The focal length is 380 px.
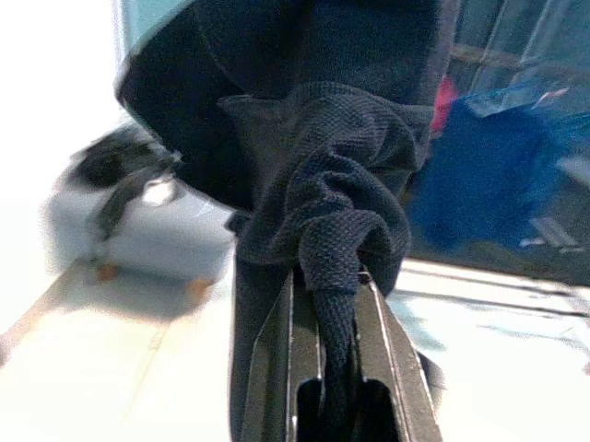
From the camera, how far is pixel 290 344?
0.221 feet

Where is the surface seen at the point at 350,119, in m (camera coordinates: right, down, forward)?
(0.015, -0.028, 0.105)

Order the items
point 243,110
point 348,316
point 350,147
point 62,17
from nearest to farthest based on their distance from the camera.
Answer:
point 348,316 → point 350,147 → point 243,110 → point 62,17

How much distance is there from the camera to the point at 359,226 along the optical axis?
81 millimetres

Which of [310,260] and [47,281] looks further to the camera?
[47,281]

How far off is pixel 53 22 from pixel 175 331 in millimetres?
794

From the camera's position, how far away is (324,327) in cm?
7.0

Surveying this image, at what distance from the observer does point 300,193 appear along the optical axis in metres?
0.09

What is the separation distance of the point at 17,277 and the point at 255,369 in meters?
0.99

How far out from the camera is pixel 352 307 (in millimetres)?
72

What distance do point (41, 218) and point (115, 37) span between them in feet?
1.86

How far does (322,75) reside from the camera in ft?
0.38

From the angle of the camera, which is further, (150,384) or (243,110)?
(150,384)

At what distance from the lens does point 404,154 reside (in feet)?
0.40

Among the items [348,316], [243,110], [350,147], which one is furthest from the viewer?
[243,110]

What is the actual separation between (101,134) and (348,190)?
3.770ft

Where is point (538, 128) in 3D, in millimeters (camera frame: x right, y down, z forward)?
(584, -219, 900)

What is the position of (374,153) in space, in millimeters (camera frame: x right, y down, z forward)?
(22, -19, 106)

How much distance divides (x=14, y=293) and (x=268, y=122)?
94.4 centimetres

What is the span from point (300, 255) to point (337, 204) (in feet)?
0.05

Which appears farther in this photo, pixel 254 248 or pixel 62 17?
pixel 62 17

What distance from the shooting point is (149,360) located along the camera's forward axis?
910 mm

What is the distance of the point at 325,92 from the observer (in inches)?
4.48
